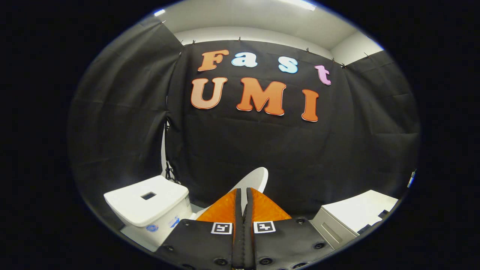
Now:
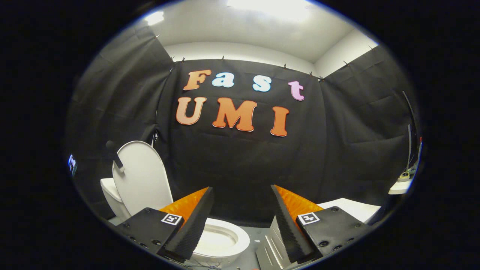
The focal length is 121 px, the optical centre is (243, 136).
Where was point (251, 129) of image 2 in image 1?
[281, 112]
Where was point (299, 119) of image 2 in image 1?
[328, 105]
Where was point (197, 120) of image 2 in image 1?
[217, 103]
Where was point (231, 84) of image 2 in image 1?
[255, 64]
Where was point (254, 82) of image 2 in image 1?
[279, 63]
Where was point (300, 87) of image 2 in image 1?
[327, 72]
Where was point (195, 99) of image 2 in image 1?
[214, 79]
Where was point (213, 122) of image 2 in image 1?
[237, 105]
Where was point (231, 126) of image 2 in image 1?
[258, 109]
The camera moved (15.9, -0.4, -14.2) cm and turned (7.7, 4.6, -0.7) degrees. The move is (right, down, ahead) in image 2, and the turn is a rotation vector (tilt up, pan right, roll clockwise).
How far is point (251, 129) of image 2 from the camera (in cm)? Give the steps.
Same point in image 1: (281, 112)
Lens distortion: too large to triangulate
Estimated depth: about 109.2 cm
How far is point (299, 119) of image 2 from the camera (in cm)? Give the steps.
Same point in image 1: (328, 105)
Lens distortion: too large to triangulate
Estimated depth: about 110.5 cm
